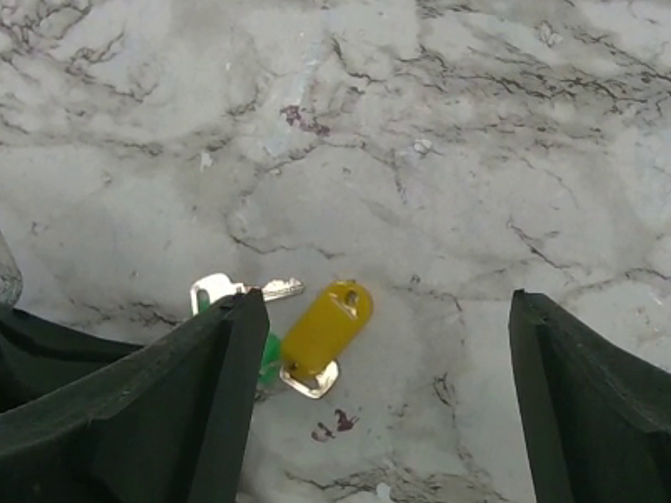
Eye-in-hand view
- Report the depth value at the spot at pixel x=593, y=137. (Unit: mm) A rough figure will do. Digits only.
= 250
- depth of the spot at pixel x=398, y=462
(Unit: mm) A rough figure will do. Digits only.
= 276
- For the spot at pixel x=536, y=372 and the spot at pixel x=636, y=32, whose distance to the camera is larger?
= spot at pixel x=636, y=32
- How far into the scene is the spot at pixel x=506, y=102, counting from the camera (mm)? A rough figure will do. Digits only.
= 261
